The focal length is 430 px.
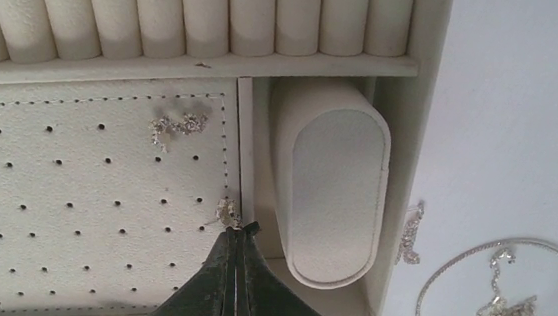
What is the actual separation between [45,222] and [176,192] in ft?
0.160

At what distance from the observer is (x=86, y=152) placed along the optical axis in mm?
134

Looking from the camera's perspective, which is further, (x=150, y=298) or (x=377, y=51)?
(x=150, y=298)

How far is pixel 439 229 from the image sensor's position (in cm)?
26.3

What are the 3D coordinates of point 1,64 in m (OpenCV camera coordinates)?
(-0.083, -0.028, 0.123)

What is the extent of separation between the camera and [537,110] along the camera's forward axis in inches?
9.11

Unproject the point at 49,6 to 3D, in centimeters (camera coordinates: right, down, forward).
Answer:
(-6.5, -4.3, 12.0)

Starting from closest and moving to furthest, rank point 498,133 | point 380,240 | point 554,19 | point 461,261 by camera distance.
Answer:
point 380,240, point 554,19, point 498,133, point 461,261

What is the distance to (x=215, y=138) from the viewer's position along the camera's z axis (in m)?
0.136

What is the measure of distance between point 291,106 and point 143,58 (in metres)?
0.047

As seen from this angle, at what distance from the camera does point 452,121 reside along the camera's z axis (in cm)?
22.9

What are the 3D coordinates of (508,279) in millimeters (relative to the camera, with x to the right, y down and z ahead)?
(150, 80, 290)

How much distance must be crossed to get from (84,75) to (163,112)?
2.5 cm

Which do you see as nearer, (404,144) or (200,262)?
(404,144)

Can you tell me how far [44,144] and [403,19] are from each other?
0.116m

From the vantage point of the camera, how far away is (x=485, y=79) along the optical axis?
0.722ft

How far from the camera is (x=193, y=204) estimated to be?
0.482ft

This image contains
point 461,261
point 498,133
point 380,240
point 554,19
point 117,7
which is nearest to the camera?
point 117,7

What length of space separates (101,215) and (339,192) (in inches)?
3.22

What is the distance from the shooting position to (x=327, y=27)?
0.132 m

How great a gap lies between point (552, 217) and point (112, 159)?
255 mm

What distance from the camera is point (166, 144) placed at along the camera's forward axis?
13.2 centimetres

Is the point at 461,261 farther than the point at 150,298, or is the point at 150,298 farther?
the point at 461,261
